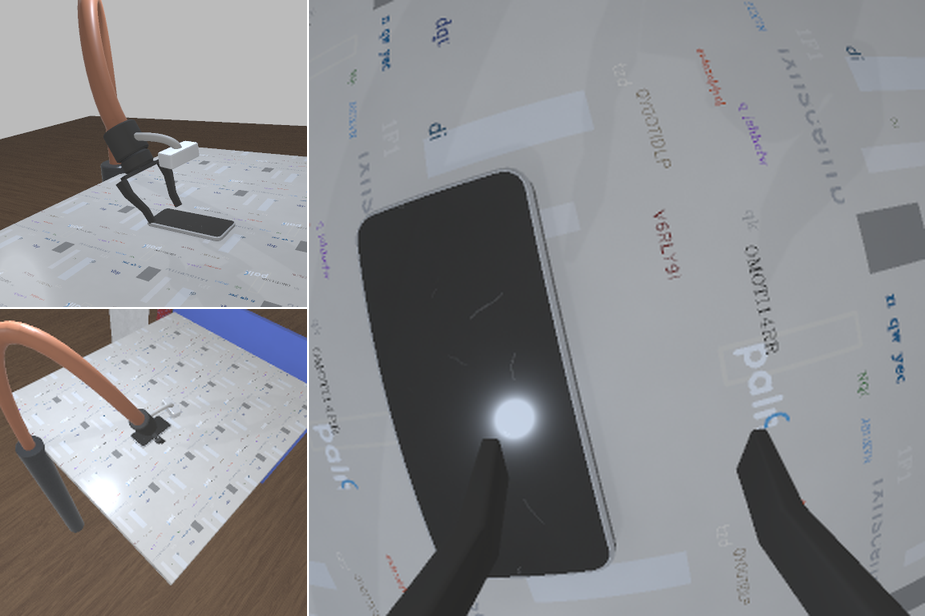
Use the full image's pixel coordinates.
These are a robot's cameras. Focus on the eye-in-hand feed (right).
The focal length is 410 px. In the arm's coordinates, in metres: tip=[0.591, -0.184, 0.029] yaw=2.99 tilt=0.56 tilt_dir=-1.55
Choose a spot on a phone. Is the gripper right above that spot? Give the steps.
Phone: at (483, 368)
Going straight down, the gripper lands at: (628, 417)
Error right in the image ≈ -0.048 m
Error up in the image ≈ 0.018 m
Image right, in the arm's axes = (cos(yaw), sin(yaw)) = (cos(2.99), sin(2.99)) = (-0.989, 0.151)
Image up, in the arm's axes = (-sin(yaw), cos(yaw)) = (-0.151, -0.989)
Move = error right * image right + error up * image up = -0.048 * (-0.989, 0.151) + 0.018 * (-0.151, -0.989) = (0.045, -0.025) m
Target = tip + move = (0.591, -0.184) + (0.045, -0.025) = (0.636, -0.209) m
Length of the move = sqrt(0.045^2 + (-0.025)^2) = 0.051 m
Lined up (within 0.02 m)? 0.051 >= 0.02, so no
